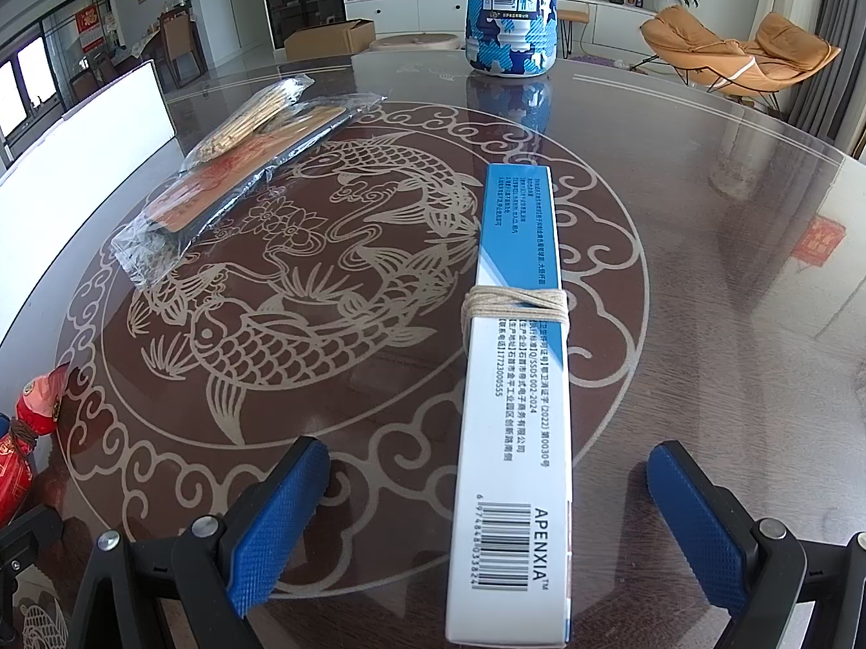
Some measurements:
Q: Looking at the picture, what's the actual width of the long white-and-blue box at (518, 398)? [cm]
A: 2.2 cm.
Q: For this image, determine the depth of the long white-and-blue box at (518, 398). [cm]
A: 8.2 cm.
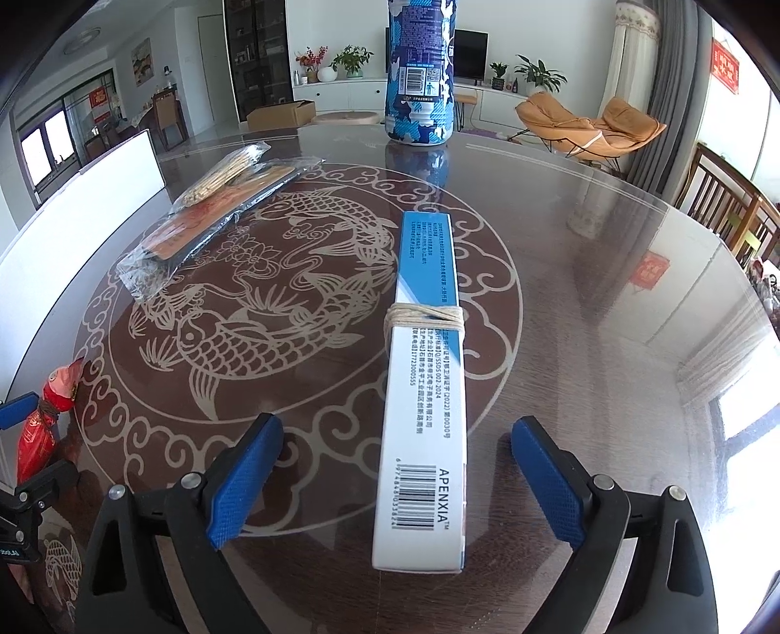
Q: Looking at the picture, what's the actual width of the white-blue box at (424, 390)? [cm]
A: 2.2 cm.
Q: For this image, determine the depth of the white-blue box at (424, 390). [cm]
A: 8.3 cm.
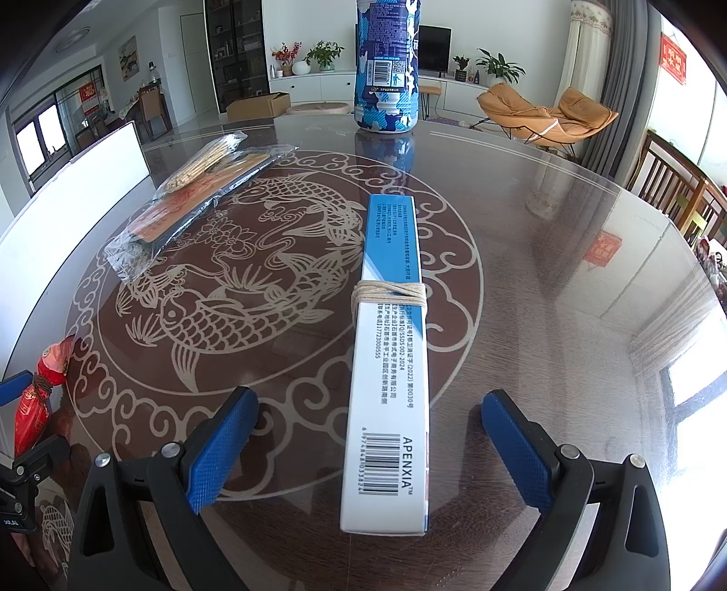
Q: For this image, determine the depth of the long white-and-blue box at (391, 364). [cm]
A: 8.2 cm.
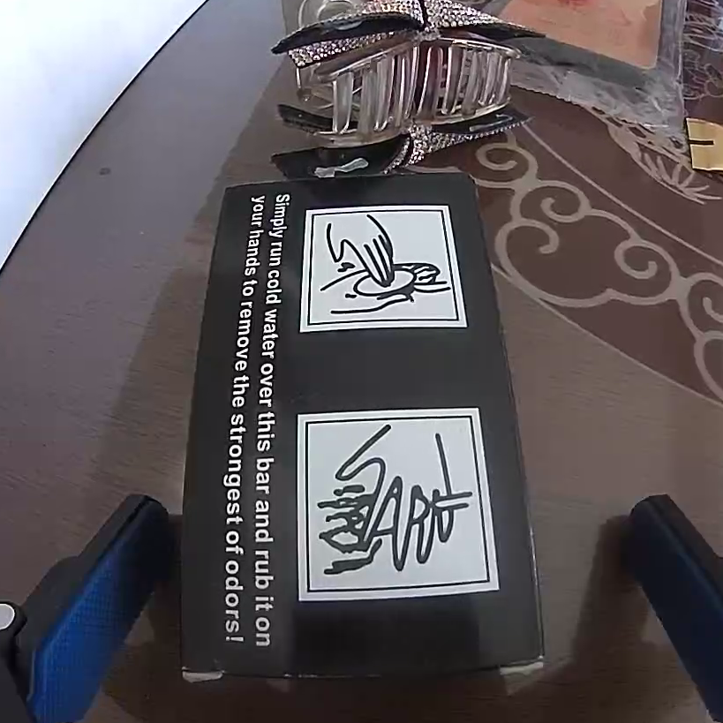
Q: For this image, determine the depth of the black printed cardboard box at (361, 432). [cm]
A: 9.6 cm.
